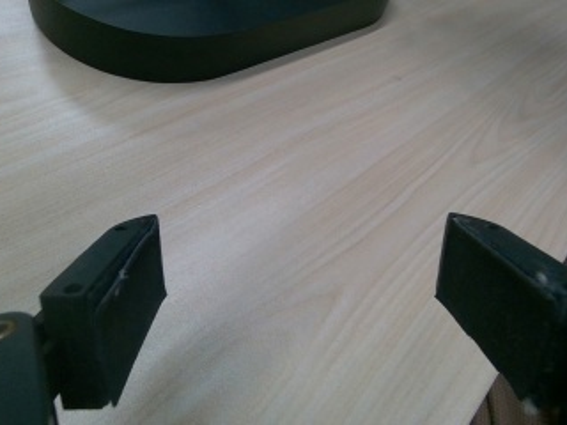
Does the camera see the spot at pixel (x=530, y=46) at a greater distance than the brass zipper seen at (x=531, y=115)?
I can't see the brass zipper here.
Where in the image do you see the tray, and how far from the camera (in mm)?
(x=199, y=34), 200 mm
